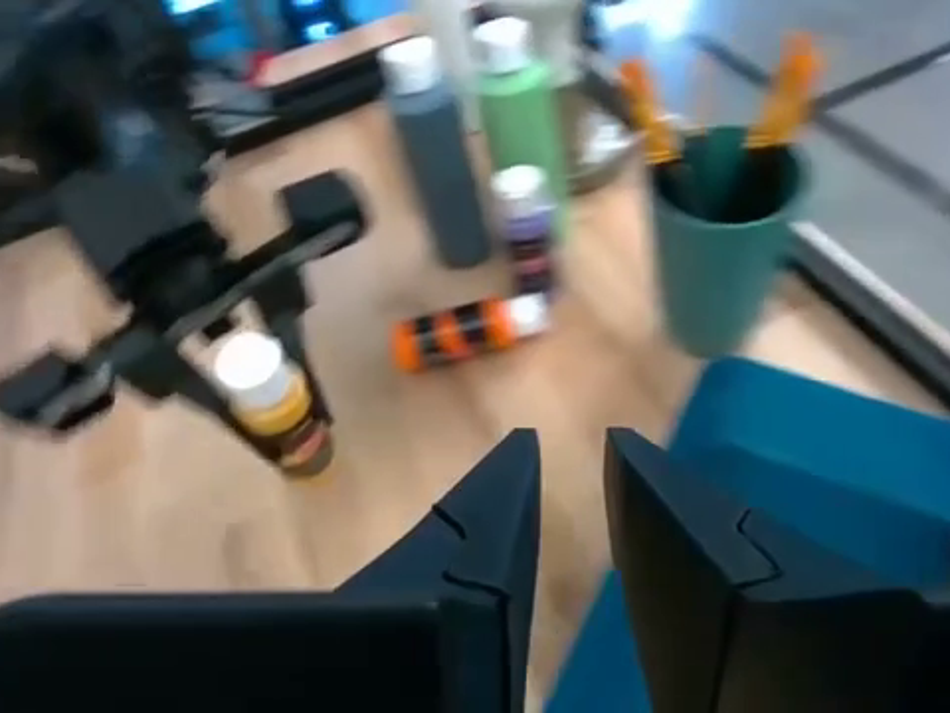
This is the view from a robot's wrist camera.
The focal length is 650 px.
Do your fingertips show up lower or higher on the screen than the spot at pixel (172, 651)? higher
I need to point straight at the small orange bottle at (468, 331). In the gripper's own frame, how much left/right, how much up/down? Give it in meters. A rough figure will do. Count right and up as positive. [-0.05, -0.08]
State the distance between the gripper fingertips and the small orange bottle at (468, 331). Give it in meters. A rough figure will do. 0.31
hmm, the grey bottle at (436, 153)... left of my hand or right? left
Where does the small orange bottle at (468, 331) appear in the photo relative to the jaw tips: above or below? above
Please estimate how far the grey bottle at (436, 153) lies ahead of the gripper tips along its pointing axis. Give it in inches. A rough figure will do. 13
